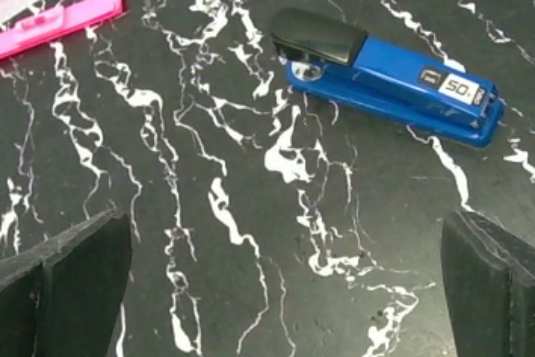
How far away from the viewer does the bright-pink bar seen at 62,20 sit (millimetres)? 516 mm.
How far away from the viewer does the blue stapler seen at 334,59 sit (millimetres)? 355 mm.
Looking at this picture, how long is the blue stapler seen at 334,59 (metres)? 0.146 m.
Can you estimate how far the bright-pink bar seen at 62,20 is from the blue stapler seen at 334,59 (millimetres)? 289 mm.
